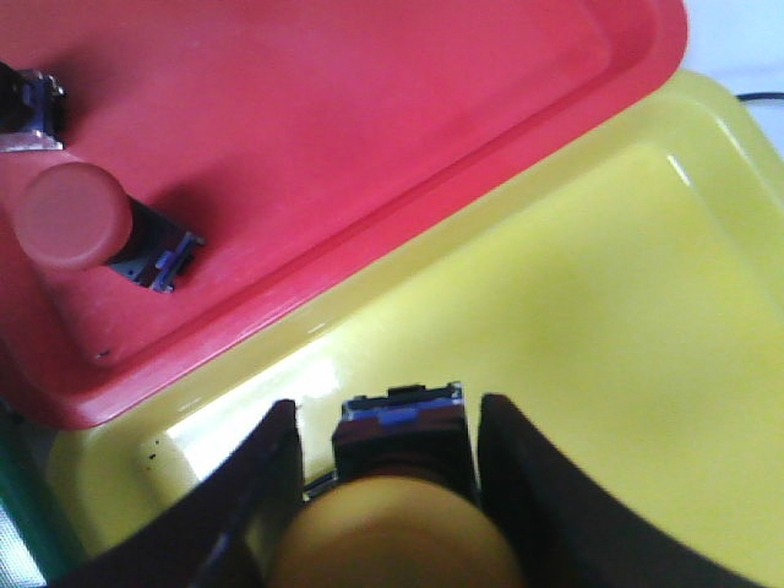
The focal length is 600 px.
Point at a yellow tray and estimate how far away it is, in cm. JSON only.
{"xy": [605, 290], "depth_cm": 27.5}
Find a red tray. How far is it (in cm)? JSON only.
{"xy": [309, 134], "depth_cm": 29.0}
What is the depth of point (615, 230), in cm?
27.9
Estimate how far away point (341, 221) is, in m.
0.282
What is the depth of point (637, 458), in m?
0.266
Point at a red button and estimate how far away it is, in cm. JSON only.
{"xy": [71, 217], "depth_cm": 20.8}
